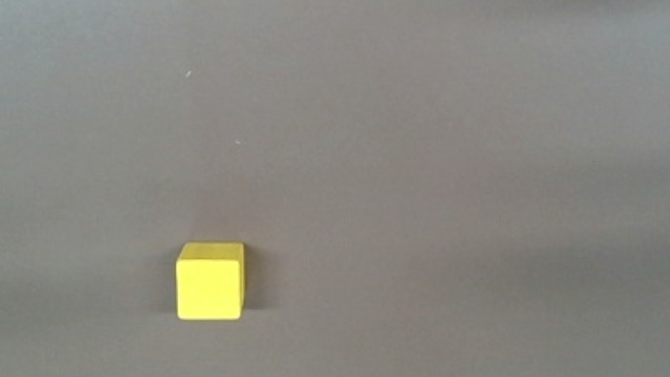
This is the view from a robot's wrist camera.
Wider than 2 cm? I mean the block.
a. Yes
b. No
a.
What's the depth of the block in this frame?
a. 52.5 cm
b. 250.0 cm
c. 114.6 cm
a.
